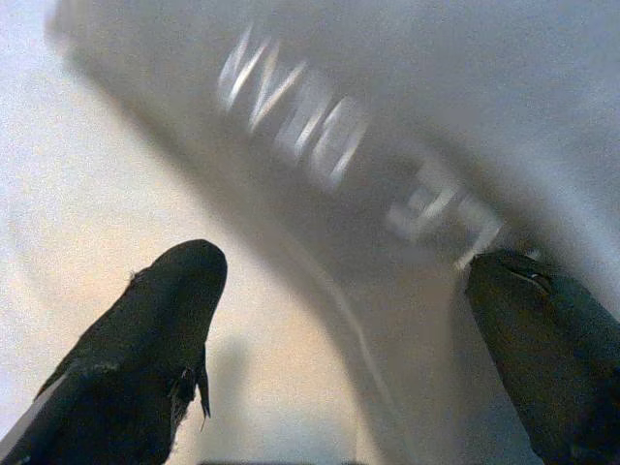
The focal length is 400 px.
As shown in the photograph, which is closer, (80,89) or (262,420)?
(262,420)

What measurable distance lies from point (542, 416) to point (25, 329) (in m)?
0.229

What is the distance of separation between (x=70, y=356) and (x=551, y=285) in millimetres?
86

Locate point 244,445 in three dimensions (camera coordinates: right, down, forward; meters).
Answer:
(-0.031, 0.091, 0.172)

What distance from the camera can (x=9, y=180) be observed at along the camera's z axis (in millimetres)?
255

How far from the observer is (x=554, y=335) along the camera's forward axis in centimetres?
6.9

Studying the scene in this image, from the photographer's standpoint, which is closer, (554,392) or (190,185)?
(554,392)

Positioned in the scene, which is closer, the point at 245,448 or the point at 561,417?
the point at 561,417

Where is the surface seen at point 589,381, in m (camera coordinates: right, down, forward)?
(0.042, 0.023, 0.061)

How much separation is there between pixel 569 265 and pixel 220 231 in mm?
172

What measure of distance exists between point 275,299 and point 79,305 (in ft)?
0.342

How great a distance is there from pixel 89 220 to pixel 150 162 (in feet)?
0.170

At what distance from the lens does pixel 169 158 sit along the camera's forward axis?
256mm

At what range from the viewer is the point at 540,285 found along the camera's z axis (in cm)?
7.8

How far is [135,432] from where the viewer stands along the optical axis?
0.208ft

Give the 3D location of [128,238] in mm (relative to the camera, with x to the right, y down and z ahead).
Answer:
(-108, 2, 227)

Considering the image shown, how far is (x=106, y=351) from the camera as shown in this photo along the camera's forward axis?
6.1 cm

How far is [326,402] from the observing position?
17.9 cm

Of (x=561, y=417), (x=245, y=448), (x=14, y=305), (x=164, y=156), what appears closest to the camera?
(x=561, y=417)

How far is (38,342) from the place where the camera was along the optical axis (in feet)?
0.648

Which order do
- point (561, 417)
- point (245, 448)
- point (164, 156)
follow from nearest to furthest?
1. point (561, 417)
2. point (245, 448)
3. point (164, 156)

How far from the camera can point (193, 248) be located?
0.307ft
